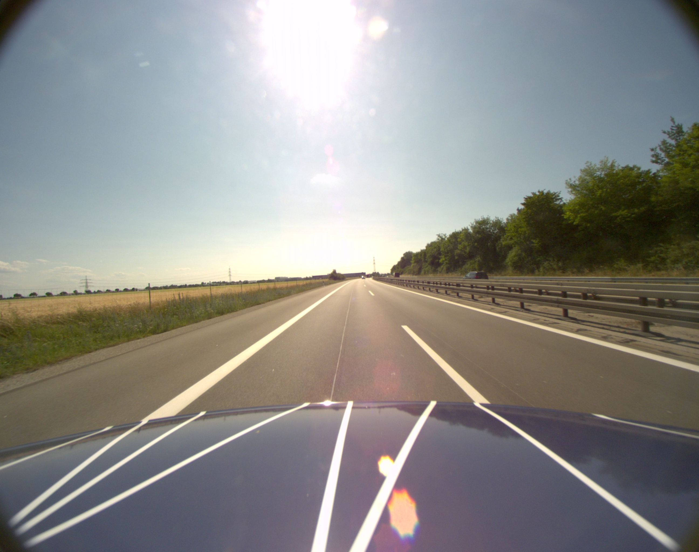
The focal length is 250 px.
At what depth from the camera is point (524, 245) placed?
36.5 meters

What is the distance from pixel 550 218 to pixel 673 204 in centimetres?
1216

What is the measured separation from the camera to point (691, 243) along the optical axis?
1795 centimetres

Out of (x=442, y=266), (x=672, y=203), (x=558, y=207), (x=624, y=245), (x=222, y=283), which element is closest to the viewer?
(x=222, y=283)

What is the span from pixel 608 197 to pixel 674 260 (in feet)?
30.3

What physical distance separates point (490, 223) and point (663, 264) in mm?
32387

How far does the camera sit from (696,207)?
18620 millimetres

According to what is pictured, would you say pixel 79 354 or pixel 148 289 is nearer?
pixel 79 354

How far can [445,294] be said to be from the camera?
60.7 feet

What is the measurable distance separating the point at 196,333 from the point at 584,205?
117 feet

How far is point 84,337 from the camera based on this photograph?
670 cm

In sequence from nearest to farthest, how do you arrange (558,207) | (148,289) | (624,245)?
(148,289) → (624,245) → (558,207)

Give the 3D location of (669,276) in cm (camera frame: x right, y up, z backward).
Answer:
(2390, 15, -1840)

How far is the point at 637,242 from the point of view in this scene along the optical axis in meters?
22.5

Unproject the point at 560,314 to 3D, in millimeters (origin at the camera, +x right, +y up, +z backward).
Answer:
(7380, -1278, -8651)

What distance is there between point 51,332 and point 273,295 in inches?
523

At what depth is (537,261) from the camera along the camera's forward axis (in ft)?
109

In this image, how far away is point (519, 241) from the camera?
35.9 m

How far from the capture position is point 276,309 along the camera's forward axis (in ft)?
43.5

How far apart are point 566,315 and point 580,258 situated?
25.3 metres

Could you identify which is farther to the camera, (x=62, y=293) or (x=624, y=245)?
(x=624, y=245)

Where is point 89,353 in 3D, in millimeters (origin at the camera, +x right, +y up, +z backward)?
(-6232, -1782, -5844)

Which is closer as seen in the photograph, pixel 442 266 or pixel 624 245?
pixel 624 245
